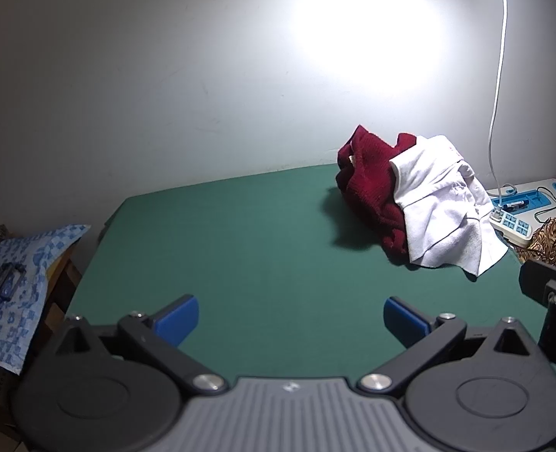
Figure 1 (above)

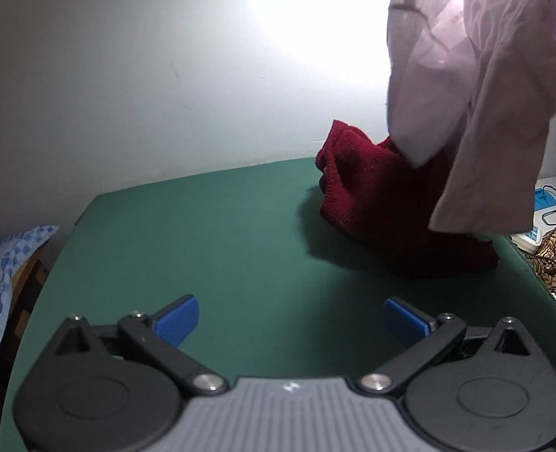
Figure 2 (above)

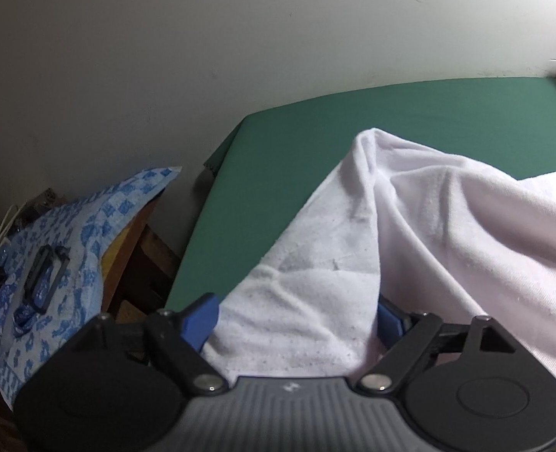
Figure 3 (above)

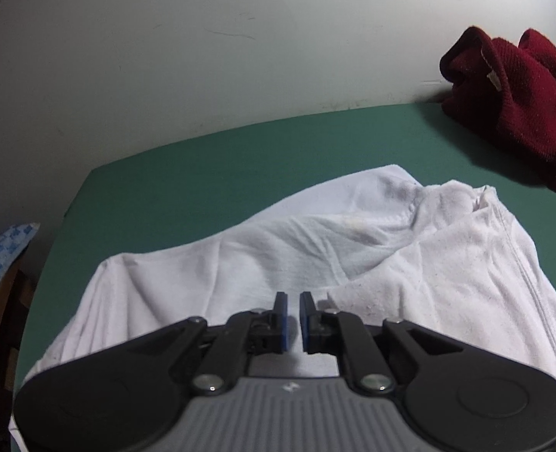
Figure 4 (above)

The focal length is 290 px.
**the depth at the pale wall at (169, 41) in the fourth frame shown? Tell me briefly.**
11.1 in from the camera.

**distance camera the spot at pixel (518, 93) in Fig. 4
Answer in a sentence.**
The spot at pixel (518, 93) in Fig. 4 sits about 7.9 in away.

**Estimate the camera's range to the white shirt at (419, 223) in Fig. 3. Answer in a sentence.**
The camera is 5.2 in from the white shirt at (419, 223) in Fig. 3.

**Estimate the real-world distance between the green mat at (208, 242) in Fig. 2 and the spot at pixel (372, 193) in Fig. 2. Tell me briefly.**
Approximately 9.2 in.

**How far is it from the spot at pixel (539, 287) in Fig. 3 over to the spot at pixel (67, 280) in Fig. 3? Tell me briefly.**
Looks like 18.8 in.

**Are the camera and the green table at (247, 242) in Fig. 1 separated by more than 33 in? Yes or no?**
No

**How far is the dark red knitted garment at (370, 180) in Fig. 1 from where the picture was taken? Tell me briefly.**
Somewhere near 15.1 in.

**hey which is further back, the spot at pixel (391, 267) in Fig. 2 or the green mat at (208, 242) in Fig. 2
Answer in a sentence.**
The green mat at (208, 242) in Fig. 2 lies farther out.

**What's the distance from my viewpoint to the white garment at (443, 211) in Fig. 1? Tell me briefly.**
Approximately 14.5 in.

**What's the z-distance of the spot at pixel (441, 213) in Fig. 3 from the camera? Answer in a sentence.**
The camera is 4.9 in from the spot at pixel (441, 213) in Fig. 3.

